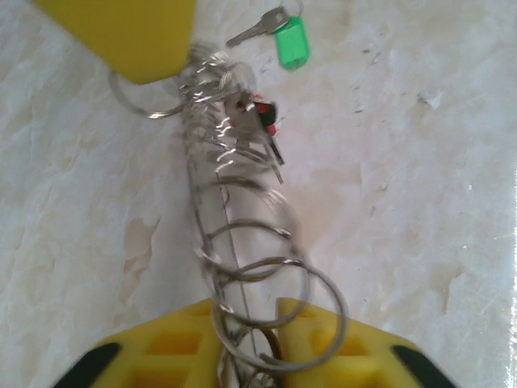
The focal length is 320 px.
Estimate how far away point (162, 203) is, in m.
0.230
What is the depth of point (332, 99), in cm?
21.4
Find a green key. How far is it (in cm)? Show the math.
Pixel: (292, 36)
Opposite edges: (277, 46), (307, 39)
Apparent size = sqrt((307 - 277)^2 + (46 - 39)^2) = 31 px
Actual size: about 2.2 cm
Depth = focal length * actual size / apparent size = 320 * 2.2 / 31 = 22.7 cm
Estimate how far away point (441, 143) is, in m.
0.185
